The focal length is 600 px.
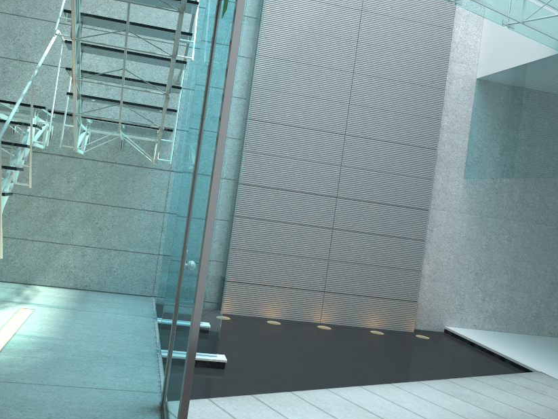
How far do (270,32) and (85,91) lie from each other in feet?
6.02

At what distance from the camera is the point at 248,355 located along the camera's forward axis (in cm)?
438

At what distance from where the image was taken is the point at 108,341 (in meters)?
4.00

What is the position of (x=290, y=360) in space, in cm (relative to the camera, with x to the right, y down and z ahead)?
(8, 109, 442)

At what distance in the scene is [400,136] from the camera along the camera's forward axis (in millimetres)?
6062

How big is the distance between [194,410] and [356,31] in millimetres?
4174

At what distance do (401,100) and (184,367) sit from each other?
442 cm

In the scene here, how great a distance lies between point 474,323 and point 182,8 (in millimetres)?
4704

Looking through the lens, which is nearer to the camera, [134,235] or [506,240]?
[134,235]

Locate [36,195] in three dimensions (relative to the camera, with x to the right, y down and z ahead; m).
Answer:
(-2.23, -0.12, 5.46)

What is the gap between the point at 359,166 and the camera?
598 centimetres

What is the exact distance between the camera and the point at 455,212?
6436 mm

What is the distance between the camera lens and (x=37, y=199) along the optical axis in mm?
5461

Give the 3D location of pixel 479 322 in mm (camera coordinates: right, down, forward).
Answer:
(2138, 1203, 6552)

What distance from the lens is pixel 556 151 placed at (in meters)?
5.06

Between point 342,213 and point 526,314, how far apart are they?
96.2 inches

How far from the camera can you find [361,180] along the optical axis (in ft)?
19.6

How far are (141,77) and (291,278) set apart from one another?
240 cm

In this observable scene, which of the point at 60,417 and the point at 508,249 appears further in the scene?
the point at 508,249

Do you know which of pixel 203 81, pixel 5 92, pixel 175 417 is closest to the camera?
pixel 175 417

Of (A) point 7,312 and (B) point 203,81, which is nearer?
(B) point 203,81

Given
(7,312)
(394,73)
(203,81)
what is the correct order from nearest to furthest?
(203,81) → (7,312) → (394,73)

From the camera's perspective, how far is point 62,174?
550 cm
